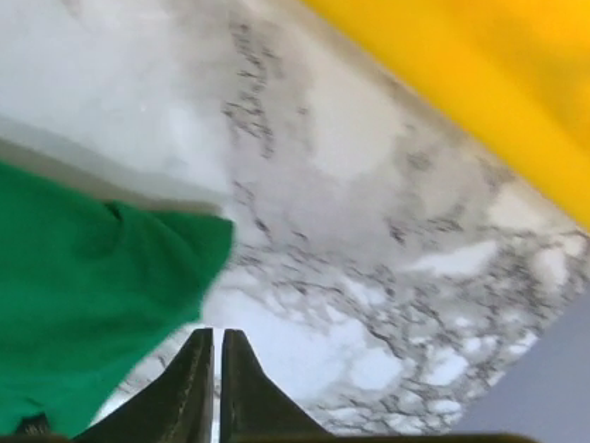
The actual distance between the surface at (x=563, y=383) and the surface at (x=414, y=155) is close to 188 millimeters.
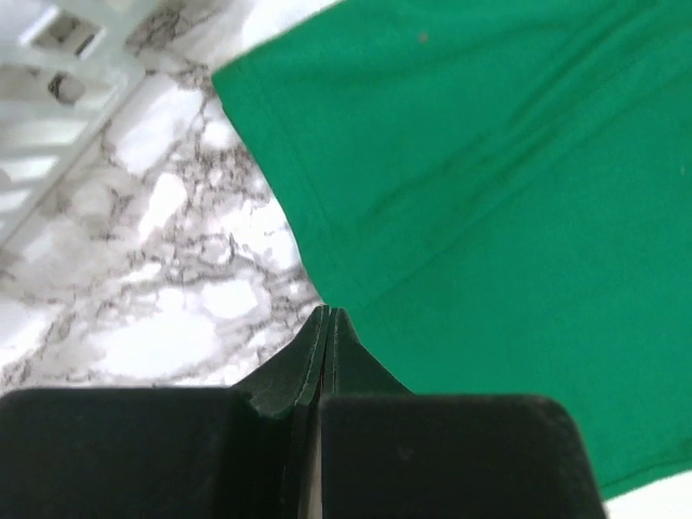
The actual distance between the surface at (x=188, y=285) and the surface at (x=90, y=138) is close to 94 millimeters.
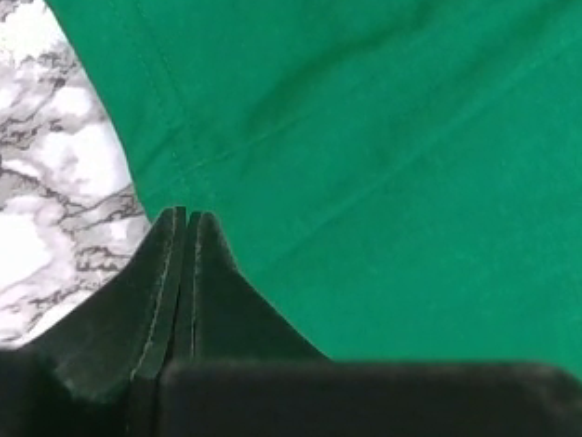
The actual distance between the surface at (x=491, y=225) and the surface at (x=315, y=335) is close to 60 millimeters.
